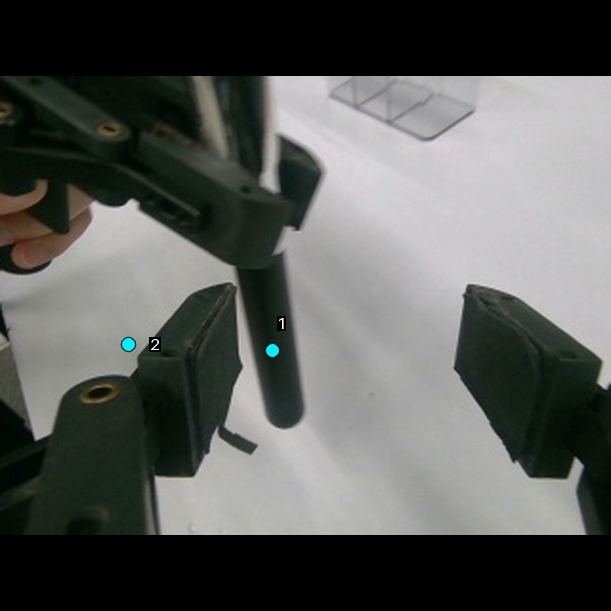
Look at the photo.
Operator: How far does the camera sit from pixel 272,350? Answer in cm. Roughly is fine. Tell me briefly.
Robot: 14 cm, roughly.
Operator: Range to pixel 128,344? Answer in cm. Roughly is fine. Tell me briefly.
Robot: 25 cm or so.
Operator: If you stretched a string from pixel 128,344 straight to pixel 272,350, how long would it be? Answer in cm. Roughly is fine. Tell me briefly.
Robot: My estimate is 15 cm.
